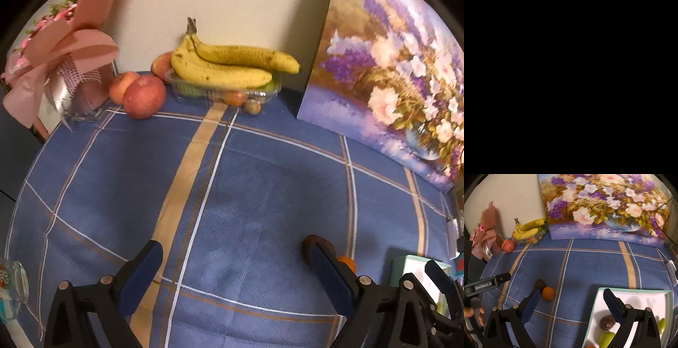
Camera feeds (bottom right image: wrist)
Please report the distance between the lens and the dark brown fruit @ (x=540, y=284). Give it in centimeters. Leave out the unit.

20.8

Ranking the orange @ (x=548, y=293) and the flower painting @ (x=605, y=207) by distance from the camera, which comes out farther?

flower painting

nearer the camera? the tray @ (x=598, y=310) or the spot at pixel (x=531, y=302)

spot at pixel (x=531, y=302)

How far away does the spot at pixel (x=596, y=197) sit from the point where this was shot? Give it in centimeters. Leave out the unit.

21.4

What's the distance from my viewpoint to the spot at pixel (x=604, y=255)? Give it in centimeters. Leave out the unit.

26.1

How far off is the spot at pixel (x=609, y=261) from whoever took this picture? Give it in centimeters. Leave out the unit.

24.3

